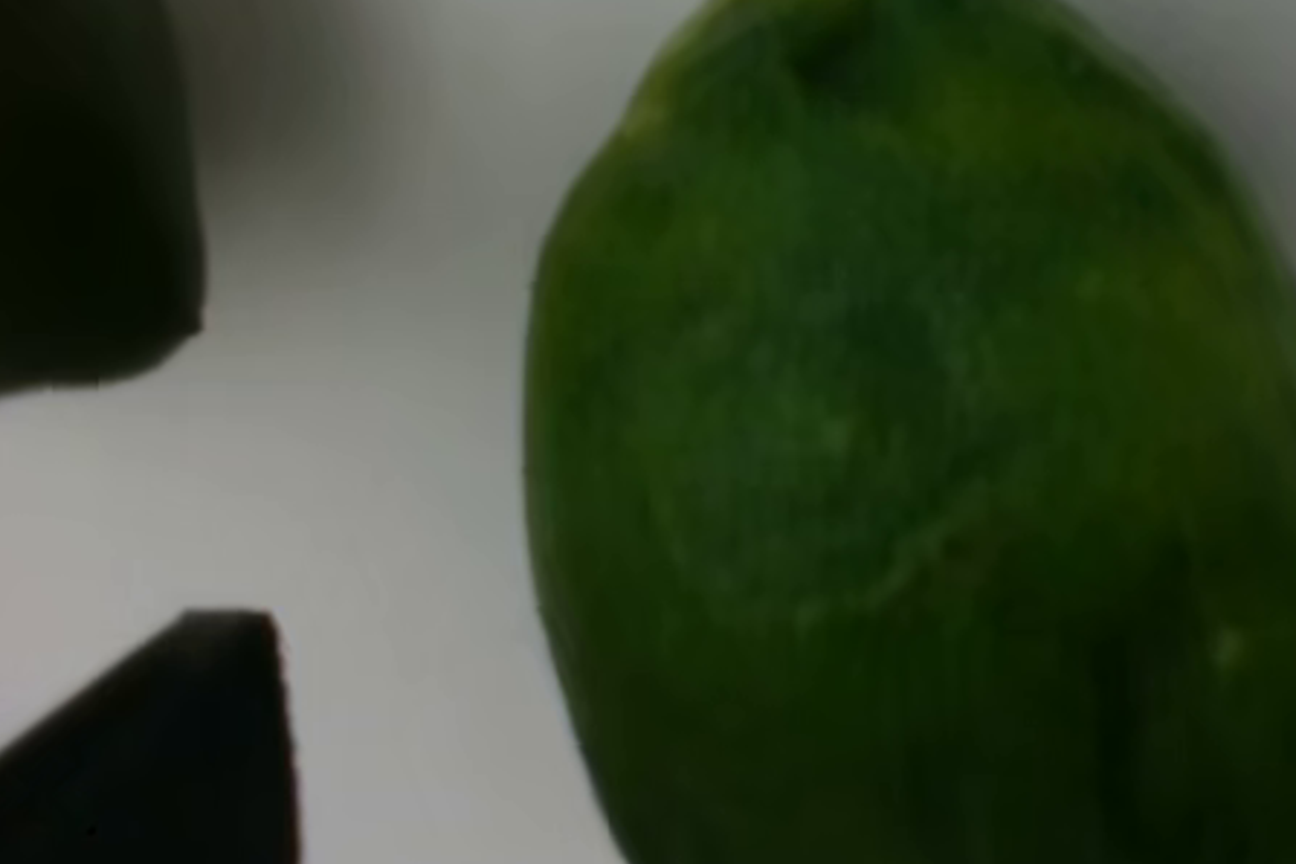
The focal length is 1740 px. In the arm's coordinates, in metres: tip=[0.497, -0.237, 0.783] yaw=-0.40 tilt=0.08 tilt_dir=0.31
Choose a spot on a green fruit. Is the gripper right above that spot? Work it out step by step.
Green fruit: pixel (966, 595)
Spot straight below the gripper: (908, 698)
Gap right in the picture ~ 0.003 m
Gap up in the picture ~ 0.008 m
Picture right, in the arm's axes = (cos(yaw), sin(yaw)) = (cos(-0.40), sin(-0.40)) = (0.921, -0.389)
Picture up, in the arm's axes = (-sin(yaw), cos(yaw)) = (0.389, 0.921)
Move = gap right * picture right + gap up * picture up = 0.003 * (0.921, -0.389) + 0.008 * (0.389, 0.921) = (0.006, 0.006) m
Goal = tip + move = (0.497, -0.237) + (0.006, 0.006) = (0.503, -0.231) m
Distance to move = sqrt(0.006**2 + 0.006**2) = 0.008 m
Lined up (within 0.02 m)? 0.008 < 0.02, so yes
